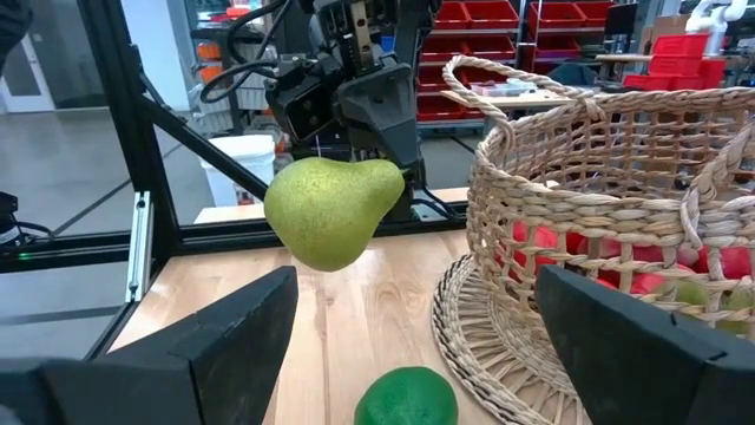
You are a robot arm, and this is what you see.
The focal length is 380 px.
What's the range from the camera to the pear? [m]
Answer:
0.229 m
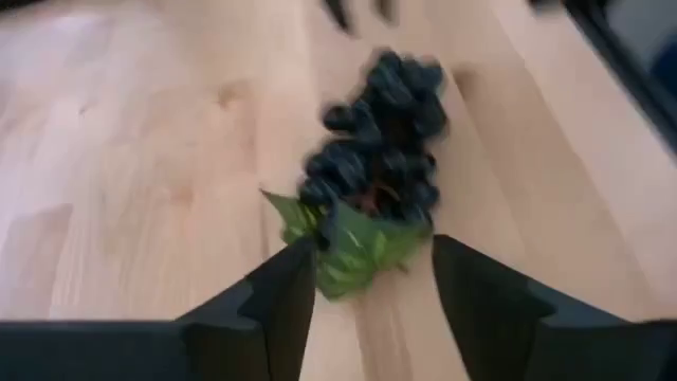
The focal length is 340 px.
What's the range from the camera to the green leaf located at x=354, y=249? [m]
Answer:
0.138 m
